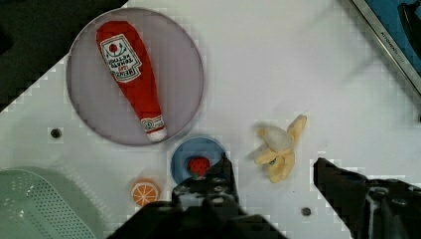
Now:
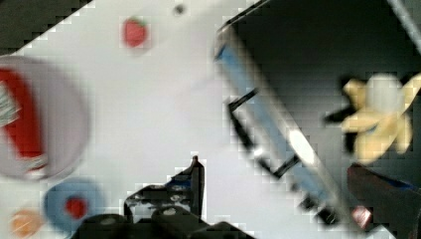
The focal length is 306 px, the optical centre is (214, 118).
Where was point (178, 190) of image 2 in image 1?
on the gripper
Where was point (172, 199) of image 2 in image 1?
on the gripper
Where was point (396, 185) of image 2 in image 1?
on the gripper
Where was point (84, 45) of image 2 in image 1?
out of view
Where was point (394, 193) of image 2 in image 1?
on the gripper
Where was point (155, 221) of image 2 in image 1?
on the gripper
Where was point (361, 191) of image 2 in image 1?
on the gripper
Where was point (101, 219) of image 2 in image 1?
on the gripper
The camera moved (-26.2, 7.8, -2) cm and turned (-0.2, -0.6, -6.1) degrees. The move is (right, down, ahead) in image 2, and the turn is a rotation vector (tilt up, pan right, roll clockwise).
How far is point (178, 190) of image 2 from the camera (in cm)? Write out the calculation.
Same point in image 1: it moves with the camera, so can't triangulate
Depth ≈ 12.3 cm
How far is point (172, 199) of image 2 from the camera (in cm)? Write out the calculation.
Same point in image 1: it moves with the camera, so can't triangulate
Depth ≈ 11.8 cm
